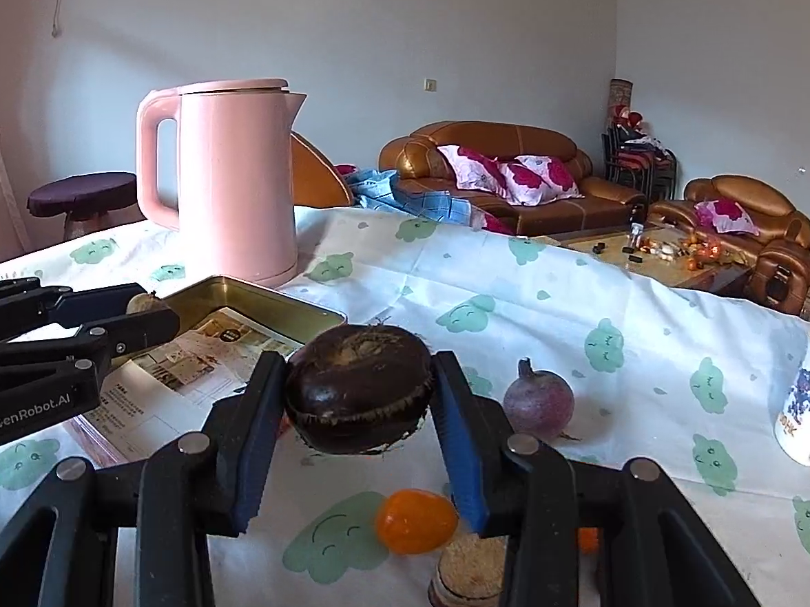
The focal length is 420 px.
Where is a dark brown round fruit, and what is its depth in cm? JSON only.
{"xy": [360, 389], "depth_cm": 9.9}
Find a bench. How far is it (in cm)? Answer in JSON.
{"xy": [83, 193], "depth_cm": 168.6}
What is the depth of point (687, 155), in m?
3.156
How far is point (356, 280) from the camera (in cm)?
48.9
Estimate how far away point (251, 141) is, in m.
0.414
